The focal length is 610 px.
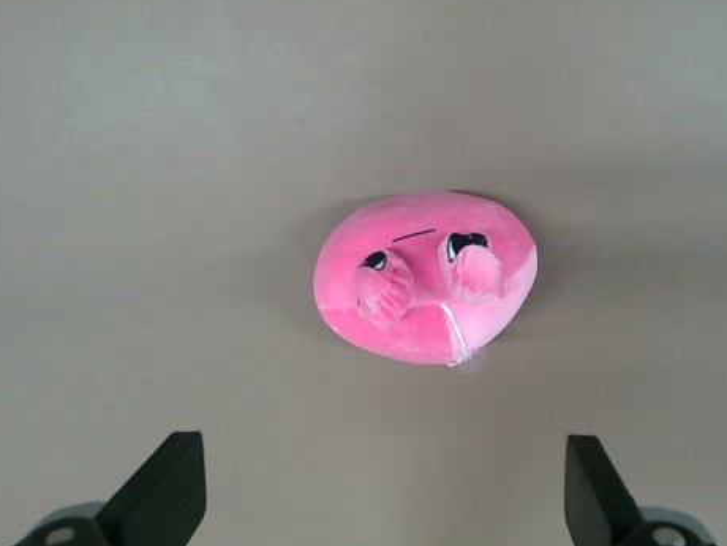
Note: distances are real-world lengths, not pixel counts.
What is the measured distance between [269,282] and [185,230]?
0.094 meters

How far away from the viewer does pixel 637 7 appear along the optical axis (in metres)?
0.520

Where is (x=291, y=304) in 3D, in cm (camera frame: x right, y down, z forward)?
(-6.9, 3.0, 61.7)

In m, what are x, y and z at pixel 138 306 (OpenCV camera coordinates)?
(-0.220, 0.032, 0.630)

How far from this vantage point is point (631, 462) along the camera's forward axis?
2.070 ft

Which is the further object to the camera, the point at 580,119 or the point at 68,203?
the point at 68,203

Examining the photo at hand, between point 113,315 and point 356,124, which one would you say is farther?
point 113,315

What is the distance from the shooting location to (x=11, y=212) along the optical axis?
0.616m

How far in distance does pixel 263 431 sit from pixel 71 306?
0.743 ft

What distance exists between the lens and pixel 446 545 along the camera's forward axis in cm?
67.1

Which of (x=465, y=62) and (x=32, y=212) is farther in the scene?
(x=32, y=212)

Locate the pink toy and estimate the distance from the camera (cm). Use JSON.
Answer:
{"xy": [424, 276], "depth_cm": 44.7}

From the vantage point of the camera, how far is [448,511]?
0.661 metres

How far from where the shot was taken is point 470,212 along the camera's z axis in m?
0.479

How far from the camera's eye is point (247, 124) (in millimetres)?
576

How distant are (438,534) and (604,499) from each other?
59.6 centimetres

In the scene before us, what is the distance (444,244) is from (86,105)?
1.225 ft

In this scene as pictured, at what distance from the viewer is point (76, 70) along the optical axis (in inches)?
22.73
